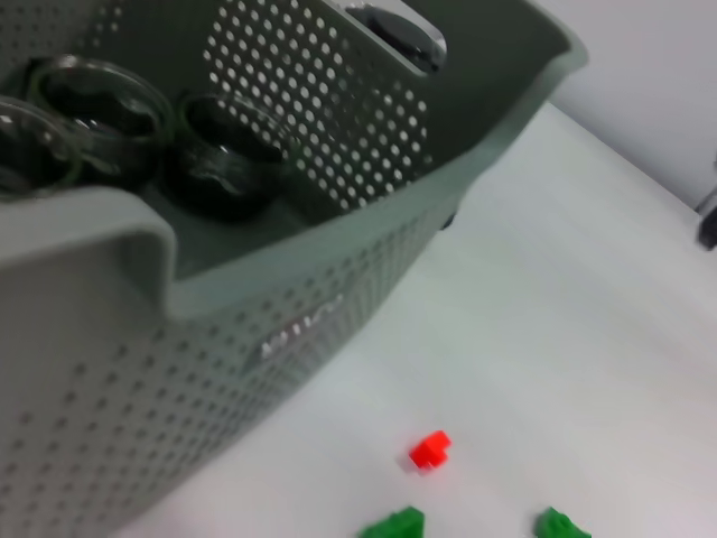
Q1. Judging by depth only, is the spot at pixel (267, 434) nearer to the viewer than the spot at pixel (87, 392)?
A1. no

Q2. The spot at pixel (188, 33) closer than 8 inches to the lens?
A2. no

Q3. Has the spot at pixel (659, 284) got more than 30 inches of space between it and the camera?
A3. no

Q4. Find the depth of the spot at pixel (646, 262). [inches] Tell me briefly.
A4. Maybe 26.1 inches.

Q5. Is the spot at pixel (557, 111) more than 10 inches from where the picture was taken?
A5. yes

